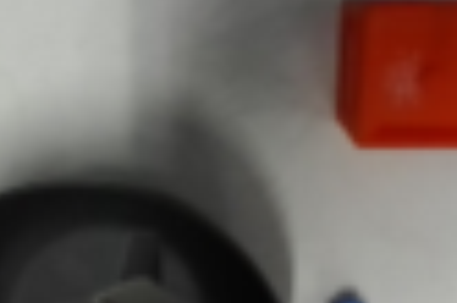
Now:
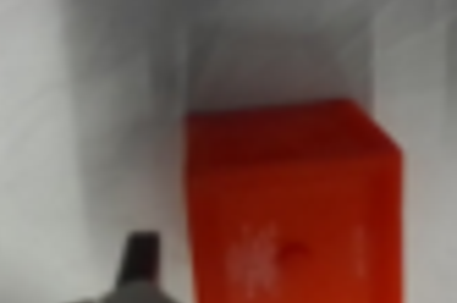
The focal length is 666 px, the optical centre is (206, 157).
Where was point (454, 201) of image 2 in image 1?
out of view
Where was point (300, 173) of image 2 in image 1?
[442, 14]
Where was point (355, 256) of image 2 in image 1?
out of view
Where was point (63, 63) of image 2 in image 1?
out of view
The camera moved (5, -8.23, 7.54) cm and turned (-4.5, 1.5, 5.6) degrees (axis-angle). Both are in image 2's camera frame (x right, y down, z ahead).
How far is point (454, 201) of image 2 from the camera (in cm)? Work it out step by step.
Same point in image 1: out of view, so can't triangulate
Depth by eye ~ 21.6 cm
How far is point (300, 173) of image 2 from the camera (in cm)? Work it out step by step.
Same point in image 1: (442, 14)
Lens distortion: small
Corrected for the turn = (442, 14) rotated by (4.5, -1.5, -5.6) degrees = (410, -62)
Parallax in y = -62 - 173 = -235 px
Pixels from centre = -62 - 157 = -219 px
Depth = (focal length * move down - pixels from centre * move ahead) / parallax = (666 * (-8.23) - (-219) * 7.54) / (-235) = (-5481.18 - (-1651.26)) / (-235) = -3829.92 / (-235) = 16.3 cm
